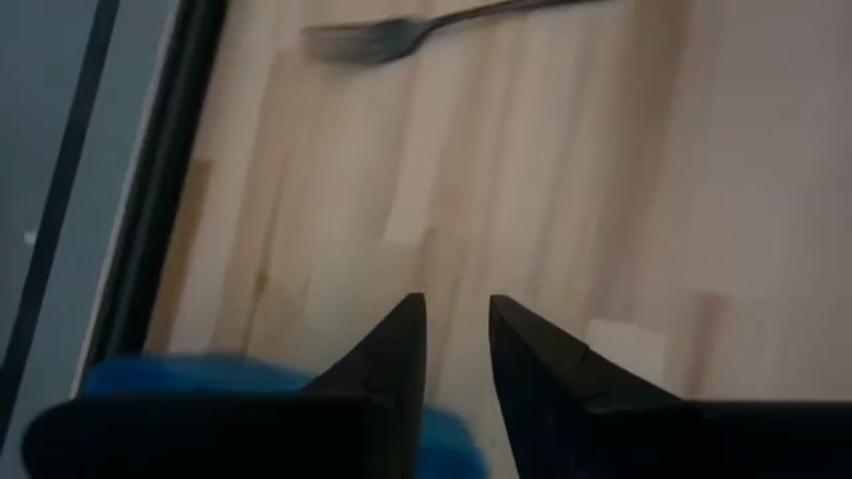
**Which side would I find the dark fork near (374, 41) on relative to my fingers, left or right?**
left

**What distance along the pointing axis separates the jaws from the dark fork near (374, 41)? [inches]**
7.3

